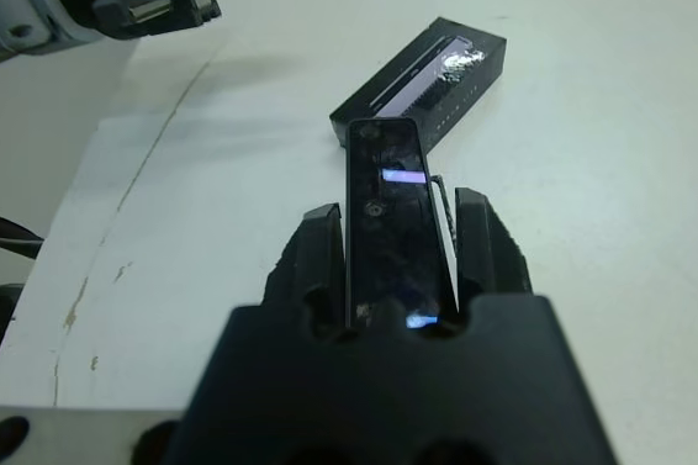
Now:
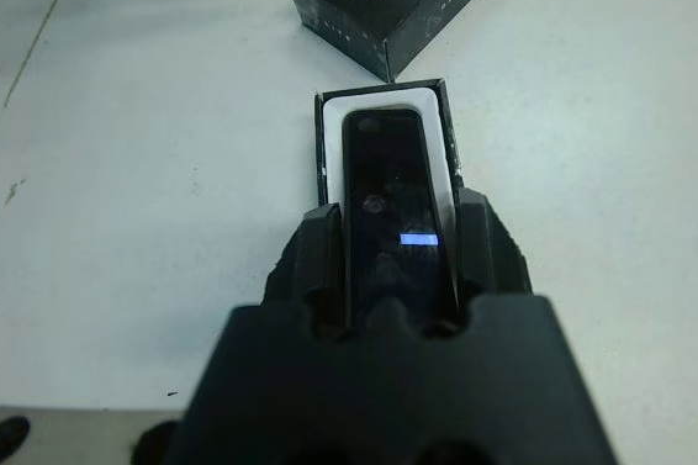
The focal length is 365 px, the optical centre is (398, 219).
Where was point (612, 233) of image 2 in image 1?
[582, 283]
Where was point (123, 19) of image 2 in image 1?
[211, 147]
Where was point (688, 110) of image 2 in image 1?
[633, 186]
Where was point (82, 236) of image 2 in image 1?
[173, 303]
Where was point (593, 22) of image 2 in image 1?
[552, 130]
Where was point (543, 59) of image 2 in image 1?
[516, 158]
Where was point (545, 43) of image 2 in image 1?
[517, 147]
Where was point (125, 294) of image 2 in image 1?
[203, 346]
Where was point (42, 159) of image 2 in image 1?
[146, 247]
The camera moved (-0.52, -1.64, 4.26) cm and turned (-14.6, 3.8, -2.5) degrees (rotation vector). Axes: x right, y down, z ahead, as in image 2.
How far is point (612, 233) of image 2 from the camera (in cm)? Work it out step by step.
Match in image 1: (582, 283)
Lens distortion: small
Without the rotation = (582, 283) rotated by (14.6, -3.8, 2.5) degrees = (549, 196)
Disparity in x = 549 − 612 = -63 px
Pixels from centre = 549 − 398 = 151 px
Depth = (focal length × move right − pixels from centre × move ahead) ÷ disparity = (365 × (-0.52) − 151 × 4.26) ÷ (-63) = (-189.8 − 643.26) ÷ (-63) = -833.06 ÷ (-63) = 13.2 cm
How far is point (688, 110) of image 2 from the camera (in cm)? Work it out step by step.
Match in image 1: (633, 186)
Lens distortion: small
Without the rotation = (633, 186) rotated by (14.6, -3.8, 2.5) degrees = (615, 101)
Disparity in x = 615 − 688 = -73 px
Pixels from centre = 615 − 398 = 217 px
Depth = (focal length × move right − pixels from centre × move ahead) ÷ disparity = (365 × (-0.52) − 217 × 4.26) ÷ (-73) = (-189.8 − 924.42) ÷ (-73) = -1114.22 ÷ (-73) = 15.3 cm
